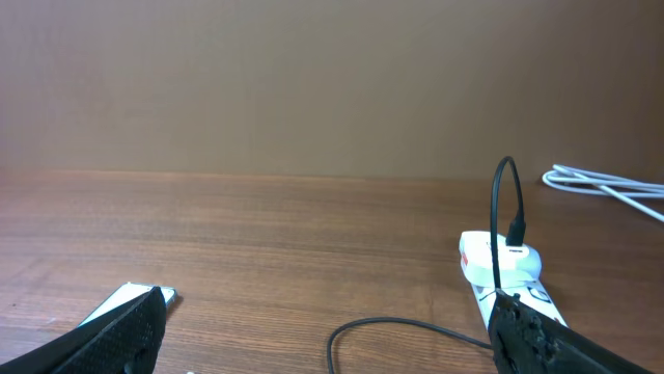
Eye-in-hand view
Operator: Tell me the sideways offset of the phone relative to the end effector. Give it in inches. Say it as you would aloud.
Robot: nine inches left
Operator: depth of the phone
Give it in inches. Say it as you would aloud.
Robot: fourteen inches
